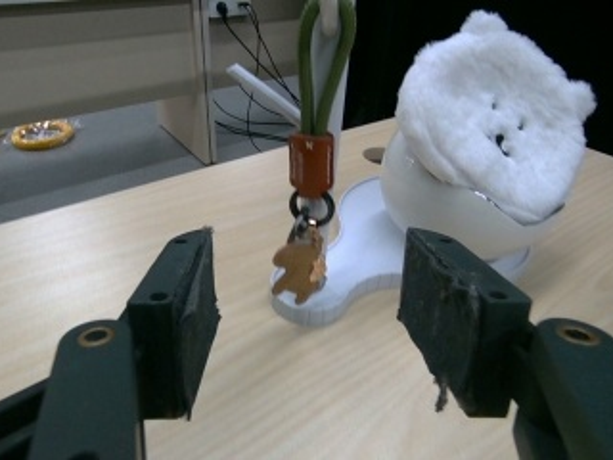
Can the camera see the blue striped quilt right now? No
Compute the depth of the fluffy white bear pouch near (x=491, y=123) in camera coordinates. Approx. 291 millimeters
